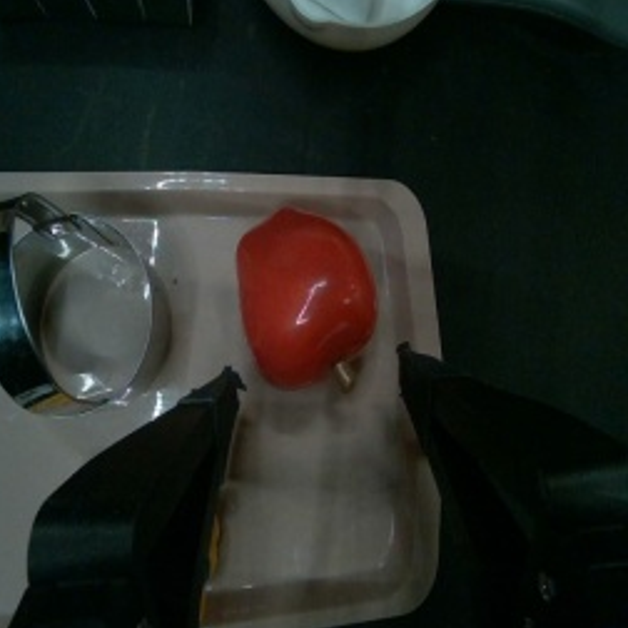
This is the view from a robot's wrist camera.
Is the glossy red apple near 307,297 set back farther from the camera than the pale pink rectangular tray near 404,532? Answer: No
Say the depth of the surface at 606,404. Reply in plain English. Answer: It's about 21.1 centimeters away.
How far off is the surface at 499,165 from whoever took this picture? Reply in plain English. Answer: 20.9 centimeters, roughly.
